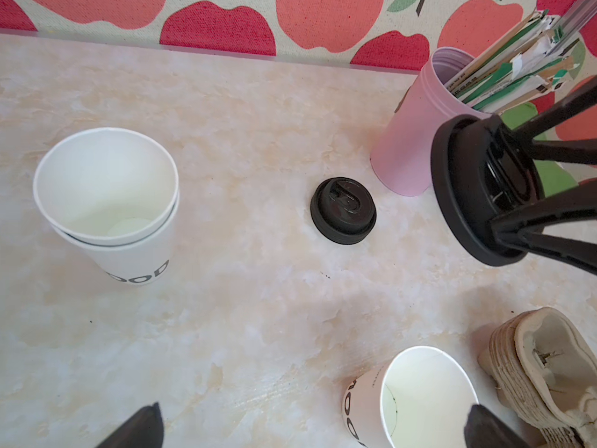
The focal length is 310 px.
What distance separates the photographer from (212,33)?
514 millimetres

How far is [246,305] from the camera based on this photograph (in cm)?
34.0

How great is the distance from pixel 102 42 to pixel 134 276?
1.232ft

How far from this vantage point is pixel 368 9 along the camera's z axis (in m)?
0.534

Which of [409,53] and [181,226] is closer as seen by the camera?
[181,226]

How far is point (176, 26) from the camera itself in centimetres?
49.4

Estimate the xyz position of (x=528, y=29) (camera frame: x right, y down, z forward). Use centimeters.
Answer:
(23.9, -18.8, 32.3)

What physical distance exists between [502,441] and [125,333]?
31.4 centimetres

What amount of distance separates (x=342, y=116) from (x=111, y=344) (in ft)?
1.406

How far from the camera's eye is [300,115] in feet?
1.623

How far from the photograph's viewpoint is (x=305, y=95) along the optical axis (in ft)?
1.701

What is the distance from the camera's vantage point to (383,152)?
1.510 feet

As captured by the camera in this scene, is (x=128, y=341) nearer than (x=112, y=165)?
No

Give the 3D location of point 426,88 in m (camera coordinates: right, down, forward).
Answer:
(0.150, -0.147, 0.368)

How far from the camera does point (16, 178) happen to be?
340 mm

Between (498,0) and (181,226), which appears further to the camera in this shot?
(498,0)

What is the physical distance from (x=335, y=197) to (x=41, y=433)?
350 mm

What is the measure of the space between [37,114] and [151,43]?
199 mm

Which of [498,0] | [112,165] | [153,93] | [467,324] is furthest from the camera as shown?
[498,0]

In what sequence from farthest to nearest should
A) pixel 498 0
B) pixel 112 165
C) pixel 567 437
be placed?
pixel 498 0 > pixel 567 437 > pixel 112 165

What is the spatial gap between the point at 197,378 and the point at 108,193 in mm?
178

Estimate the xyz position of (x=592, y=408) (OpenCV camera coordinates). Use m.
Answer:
(0.303, 0.178, 0.300)

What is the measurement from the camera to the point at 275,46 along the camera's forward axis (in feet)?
1.803
